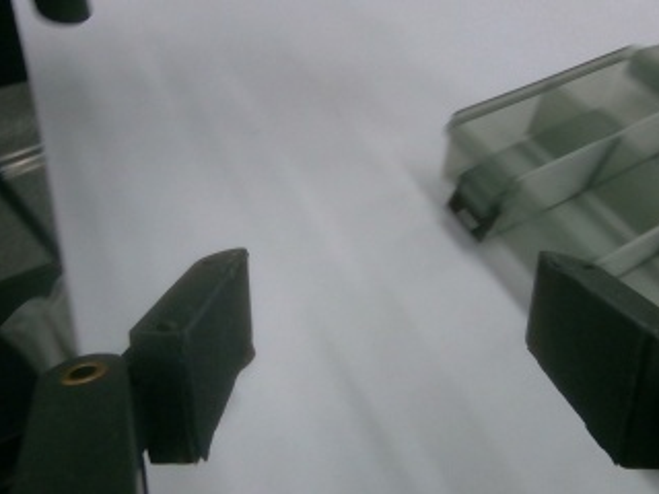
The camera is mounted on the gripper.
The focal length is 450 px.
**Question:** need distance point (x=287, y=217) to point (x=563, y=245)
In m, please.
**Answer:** 0.133 meters

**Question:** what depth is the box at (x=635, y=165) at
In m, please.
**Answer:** 0.204 meters

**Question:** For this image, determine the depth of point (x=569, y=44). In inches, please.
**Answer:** 12.4 inches

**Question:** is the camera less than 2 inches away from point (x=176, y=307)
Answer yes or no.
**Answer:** No

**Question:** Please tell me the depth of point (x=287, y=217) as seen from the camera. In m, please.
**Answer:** 0.239 meters

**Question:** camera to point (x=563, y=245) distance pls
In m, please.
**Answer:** 0.178 meters

